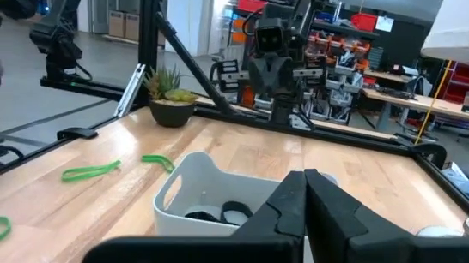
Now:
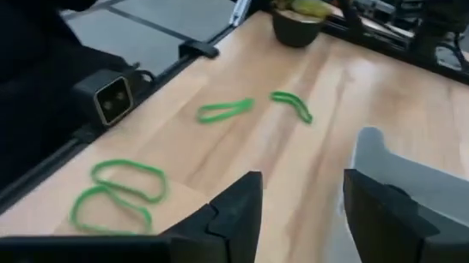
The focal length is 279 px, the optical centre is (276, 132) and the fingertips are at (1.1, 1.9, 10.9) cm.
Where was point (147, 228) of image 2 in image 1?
out of view
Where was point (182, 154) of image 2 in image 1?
[37, 205]
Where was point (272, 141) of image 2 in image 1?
[134, 188]
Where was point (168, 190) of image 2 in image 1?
[11, 232]
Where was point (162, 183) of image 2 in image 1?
[6, 228]
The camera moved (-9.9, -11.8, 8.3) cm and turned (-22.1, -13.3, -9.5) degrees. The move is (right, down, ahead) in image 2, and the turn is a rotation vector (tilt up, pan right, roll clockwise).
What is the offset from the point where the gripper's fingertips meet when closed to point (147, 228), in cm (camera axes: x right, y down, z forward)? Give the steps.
In image 1: out of view, so can't triangulate
Depth ~ 24.4 cm
Right of the camera ~ -11.4 cm
Down from the camera ~ 8.5 cm
Offset = (right, down, depth) - fingertips = (-11.4, 8.5, 24.4) - (1.1, 1.9, 10.9) = (-12.5, 6.6, 13.5) cm
Is that point where the fingertips would close? no
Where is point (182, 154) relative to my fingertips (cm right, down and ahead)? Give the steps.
In image 1: (37, 205)
Lens distortion: small
Corrected for the turn = (37, 205) rotated by (22.1, 13.3, 9.5) degrees = (133, 63)
Shift in y = 63 - 154 = -91 px
Pixels from centre = 63 - 132 = -69 px
Depth = (focal length * move down - pixels from centre * move ahead) / shift = (279 * (-11.8) - (-69) * 8.3) / (-91) = (-3292.2 - (-572.7)) / (-91) = -2719.5 / (-91) = 29.9 cm
Right of the camera = (x - centre x) * depth / focal length = (182 - 276) * 29.9 / 279 = -10.1 cm
Down from the camera = (y - centre y) * depth / focal length = (154 - 132) * 29.9 / 279 = 2.4 cm
Offset = (right, down, depth) - fingertips = (-10.1, 2.4, 29.9) - (1.1, 1.9, 10.9) = (-11.2, 0.5, 19.0) cm
Is that point where the fingertips would close? no
